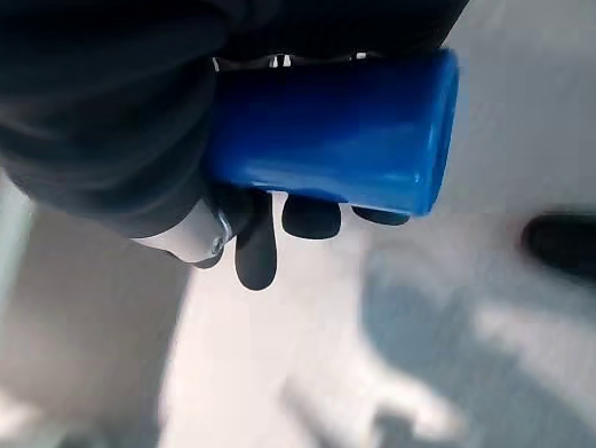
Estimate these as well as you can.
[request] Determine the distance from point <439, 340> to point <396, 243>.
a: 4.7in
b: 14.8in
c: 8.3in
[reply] a
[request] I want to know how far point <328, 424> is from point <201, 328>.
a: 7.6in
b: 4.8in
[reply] a
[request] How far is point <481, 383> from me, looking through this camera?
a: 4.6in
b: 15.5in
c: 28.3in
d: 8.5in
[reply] b
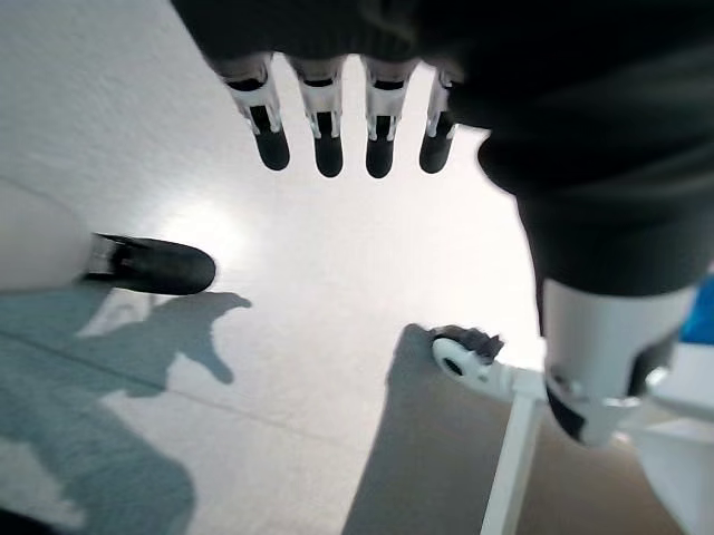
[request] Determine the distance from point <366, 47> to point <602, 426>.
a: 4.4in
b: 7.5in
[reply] a
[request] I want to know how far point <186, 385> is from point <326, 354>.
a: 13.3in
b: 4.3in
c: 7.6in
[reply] c
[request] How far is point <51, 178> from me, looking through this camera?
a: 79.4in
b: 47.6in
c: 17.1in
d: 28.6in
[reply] c
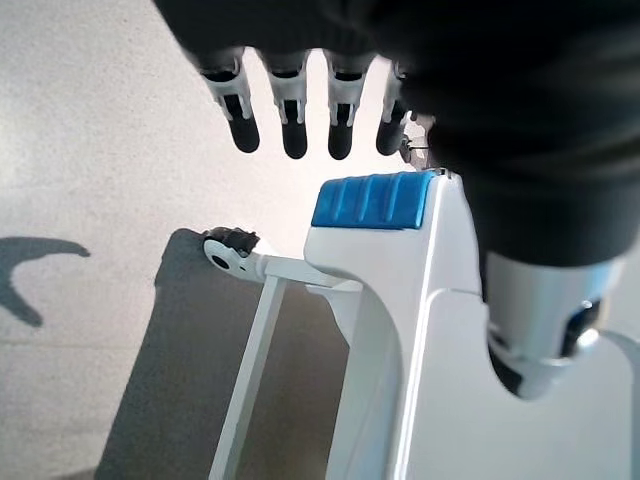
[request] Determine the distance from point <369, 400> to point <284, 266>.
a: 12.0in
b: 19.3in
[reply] a
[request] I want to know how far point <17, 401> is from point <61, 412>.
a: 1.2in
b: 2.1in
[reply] b
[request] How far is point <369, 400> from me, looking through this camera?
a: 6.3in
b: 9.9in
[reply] b
